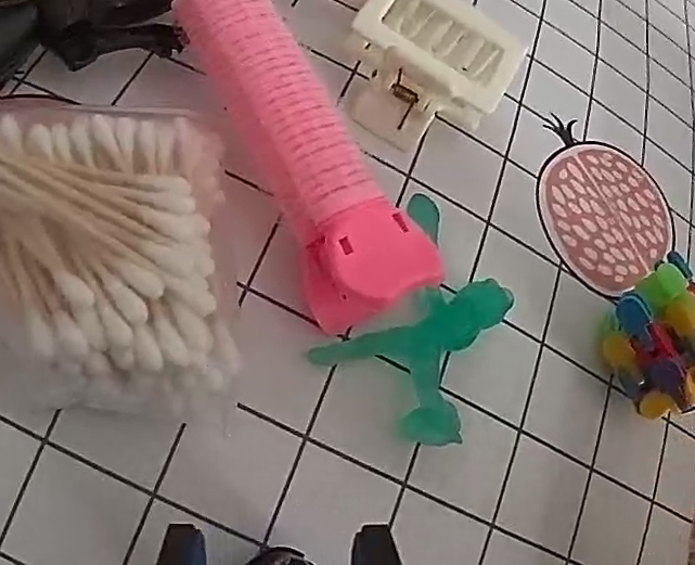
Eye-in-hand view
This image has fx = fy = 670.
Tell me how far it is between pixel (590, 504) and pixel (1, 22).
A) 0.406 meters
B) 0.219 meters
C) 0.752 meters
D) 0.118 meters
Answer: B
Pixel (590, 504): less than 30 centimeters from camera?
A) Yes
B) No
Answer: A
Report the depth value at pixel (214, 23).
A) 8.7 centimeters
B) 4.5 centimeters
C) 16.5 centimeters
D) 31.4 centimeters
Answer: C
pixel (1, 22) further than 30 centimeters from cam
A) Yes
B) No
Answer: B
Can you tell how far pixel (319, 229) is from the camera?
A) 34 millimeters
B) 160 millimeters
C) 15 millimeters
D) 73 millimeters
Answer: B
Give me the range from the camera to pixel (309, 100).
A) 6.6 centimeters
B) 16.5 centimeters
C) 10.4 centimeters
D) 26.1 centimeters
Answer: B
